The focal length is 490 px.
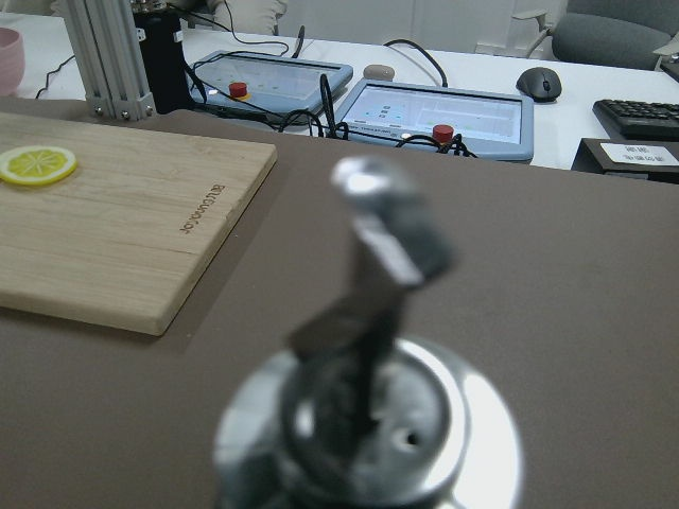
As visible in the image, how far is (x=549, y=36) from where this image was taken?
195.6cm

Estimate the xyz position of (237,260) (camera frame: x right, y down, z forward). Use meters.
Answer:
(-0.078, 0.006, 0.371)

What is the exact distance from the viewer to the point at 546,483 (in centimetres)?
24.3

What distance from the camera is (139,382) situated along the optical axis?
28.5 centimetres

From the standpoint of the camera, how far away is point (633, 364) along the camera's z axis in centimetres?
30.2

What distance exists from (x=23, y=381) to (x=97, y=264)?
0.088 metres

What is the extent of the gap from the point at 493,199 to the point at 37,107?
1.704 ft

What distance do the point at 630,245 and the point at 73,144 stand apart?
0.507 metres

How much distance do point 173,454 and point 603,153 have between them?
0.569 meters

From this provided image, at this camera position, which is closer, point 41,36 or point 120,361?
point 120,361

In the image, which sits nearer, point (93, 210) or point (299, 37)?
point (93, 210)

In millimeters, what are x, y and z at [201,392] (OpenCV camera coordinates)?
(-80, 80, 281)

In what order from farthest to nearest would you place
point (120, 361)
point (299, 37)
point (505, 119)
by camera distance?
point (299, 37) > point (505, 119) > point (120, 361)

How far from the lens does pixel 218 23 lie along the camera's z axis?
126.9cm

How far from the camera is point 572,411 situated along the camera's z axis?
275 millimetres

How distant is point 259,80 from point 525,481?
30.76 inches

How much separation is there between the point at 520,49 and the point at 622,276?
2.127 metres

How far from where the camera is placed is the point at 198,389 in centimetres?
28.2

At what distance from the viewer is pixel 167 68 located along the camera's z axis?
2.062ft

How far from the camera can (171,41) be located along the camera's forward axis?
0.619m

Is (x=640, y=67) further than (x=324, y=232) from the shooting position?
Yes

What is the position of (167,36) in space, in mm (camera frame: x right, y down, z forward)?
(-217, -271, 613)

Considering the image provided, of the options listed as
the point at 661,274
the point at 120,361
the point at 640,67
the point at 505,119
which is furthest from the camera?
the point at 640,67
